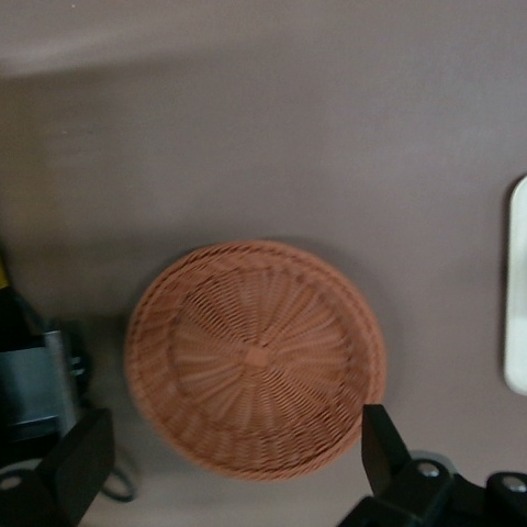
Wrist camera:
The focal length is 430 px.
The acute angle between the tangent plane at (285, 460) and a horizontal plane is 49°.
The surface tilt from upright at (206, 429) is 37°.
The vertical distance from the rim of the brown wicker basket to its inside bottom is 4.4 centimeters.
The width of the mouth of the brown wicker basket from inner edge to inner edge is 27.5 centimeters.
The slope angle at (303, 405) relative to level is 2°.
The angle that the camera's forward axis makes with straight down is 15°.
